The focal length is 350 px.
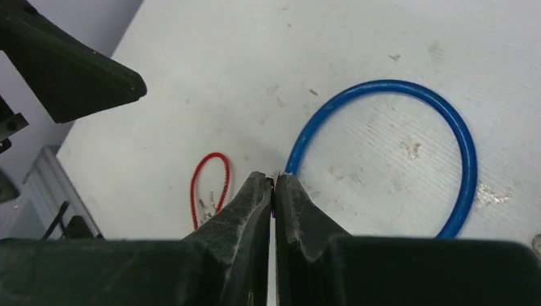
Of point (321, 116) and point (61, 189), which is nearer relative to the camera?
point (321, 116)

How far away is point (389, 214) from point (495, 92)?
0.459 ft

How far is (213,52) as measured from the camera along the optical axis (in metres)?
0.48

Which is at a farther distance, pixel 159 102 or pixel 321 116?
pixel 159 102

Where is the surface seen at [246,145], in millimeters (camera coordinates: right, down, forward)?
(-29, -9, 423)

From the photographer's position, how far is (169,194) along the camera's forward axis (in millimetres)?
479

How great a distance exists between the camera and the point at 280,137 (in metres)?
0.40

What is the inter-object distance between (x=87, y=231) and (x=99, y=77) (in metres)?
0.44

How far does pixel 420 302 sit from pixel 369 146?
0.32 meters

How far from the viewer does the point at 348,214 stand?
34.3 cm

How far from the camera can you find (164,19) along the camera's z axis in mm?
556

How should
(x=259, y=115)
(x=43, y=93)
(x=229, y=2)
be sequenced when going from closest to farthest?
1. (x=43, y=93)
2. (x=259, y=115)
3. (x=229, y=2)

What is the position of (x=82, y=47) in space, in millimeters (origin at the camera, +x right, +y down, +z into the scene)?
(-103, -58, 191)

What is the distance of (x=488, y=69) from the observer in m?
0.30

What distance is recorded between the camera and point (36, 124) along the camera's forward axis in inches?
25.41

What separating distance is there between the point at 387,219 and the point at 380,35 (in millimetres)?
187

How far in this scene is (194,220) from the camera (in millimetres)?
432

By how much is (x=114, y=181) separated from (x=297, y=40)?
0.35 meters

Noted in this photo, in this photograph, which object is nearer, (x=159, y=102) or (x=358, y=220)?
(x=358, y=220)

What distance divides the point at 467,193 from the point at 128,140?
468mm

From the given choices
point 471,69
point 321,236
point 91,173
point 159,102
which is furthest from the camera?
point 91,173

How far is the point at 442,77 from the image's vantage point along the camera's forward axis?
31.6cm

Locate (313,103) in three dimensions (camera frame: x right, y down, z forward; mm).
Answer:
(48, -55, 385)
